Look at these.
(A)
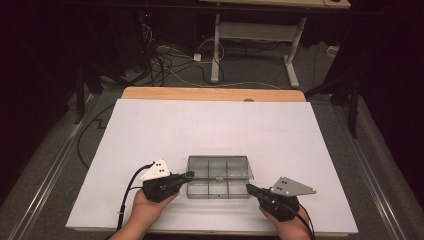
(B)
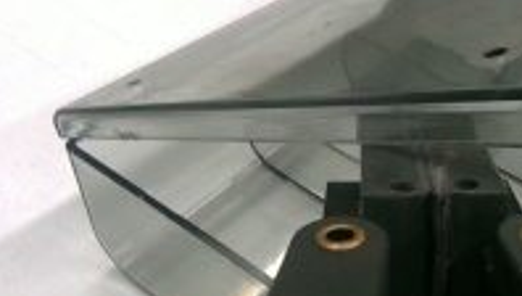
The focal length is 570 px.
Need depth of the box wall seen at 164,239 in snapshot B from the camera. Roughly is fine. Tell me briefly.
Looks like 14 cm.

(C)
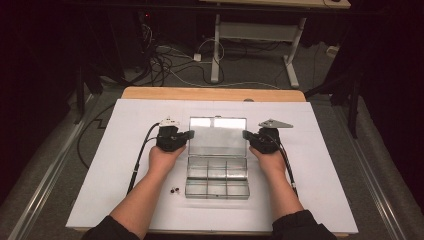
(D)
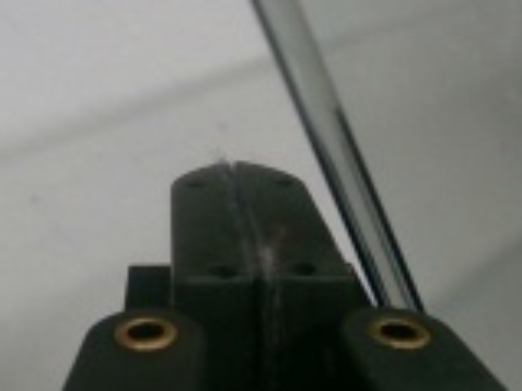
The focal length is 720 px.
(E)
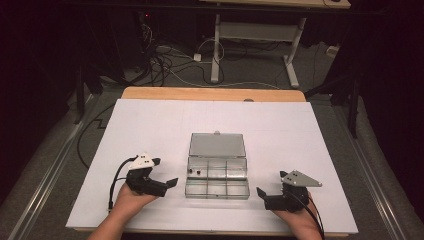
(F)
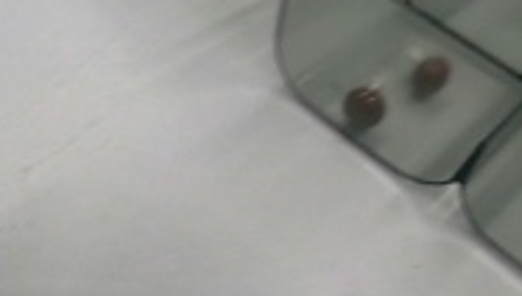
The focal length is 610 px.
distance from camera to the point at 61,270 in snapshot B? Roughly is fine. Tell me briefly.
Roughly 17 cm from the viewpoint.

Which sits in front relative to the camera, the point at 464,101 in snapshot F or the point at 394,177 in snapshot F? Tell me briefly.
The point at 464,101 in snapshot F is closest.

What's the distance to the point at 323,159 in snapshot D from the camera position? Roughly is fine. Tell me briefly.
The point at 323,159 in snapshot D sits about 22 cm away.

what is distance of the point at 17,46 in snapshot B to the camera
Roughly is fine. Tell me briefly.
25 cm, roughly.

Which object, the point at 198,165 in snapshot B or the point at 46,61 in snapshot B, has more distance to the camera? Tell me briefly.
the point at 46,61 in snapshot B

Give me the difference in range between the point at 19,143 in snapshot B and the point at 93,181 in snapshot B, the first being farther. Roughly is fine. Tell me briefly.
The point at 19,143 in snapshot B is farther by 7 cm.

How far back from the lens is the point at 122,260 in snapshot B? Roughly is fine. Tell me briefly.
16 cm or so.

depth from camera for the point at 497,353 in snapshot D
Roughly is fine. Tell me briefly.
Looks like 19 cm.

